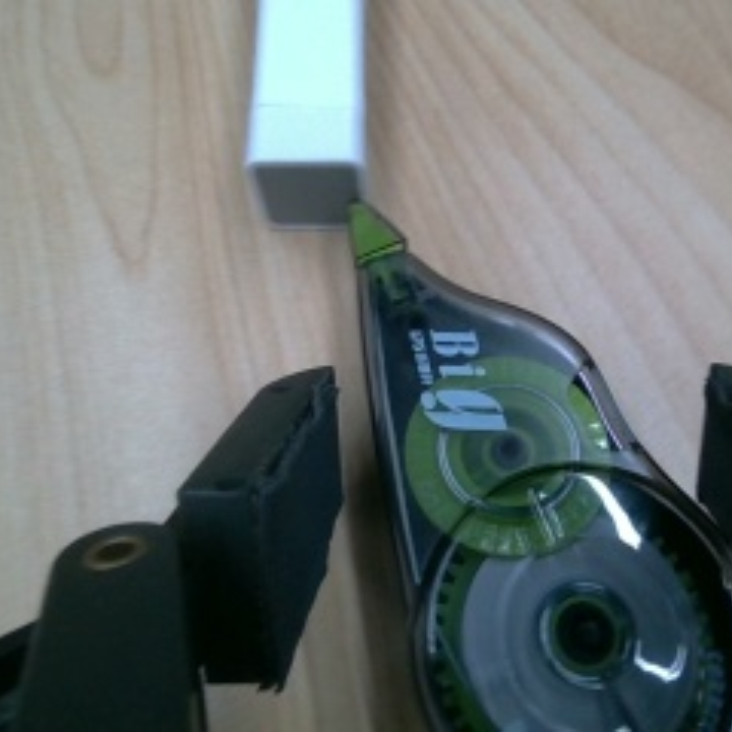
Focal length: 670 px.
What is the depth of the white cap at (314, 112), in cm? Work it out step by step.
Physical size ≈ 1.9 cm
Edges: (251, 112), (364, 112)
Size in pixels = 364 - 251 = 113 px
Distance = focal length · physical size / size in pixels = 670 · 1.9 / 113 = 11.3 cm
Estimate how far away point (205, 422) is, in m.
0.109
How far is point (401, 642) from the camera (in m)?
0.099
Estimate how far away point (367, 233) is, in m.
0.104
